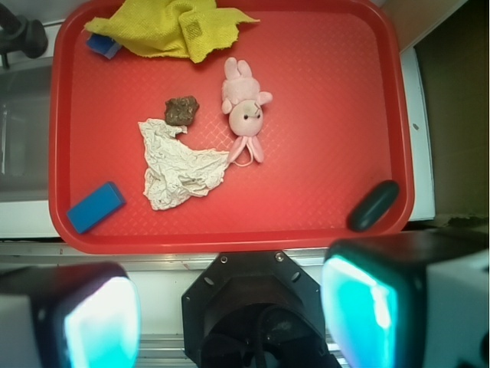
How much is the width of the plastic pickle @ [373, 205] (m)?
0.03 meters.
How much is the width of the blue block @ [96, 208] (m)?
0.03 meters.
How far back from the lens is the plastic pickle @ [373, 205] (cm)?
28 centimeters.
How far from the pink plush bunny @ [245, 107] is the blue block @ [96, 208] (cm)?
20 centimeters.
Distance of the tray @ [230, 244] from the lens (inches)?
11 inches.
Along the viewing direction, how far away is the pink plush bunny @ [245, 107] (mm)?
263 millimeters.
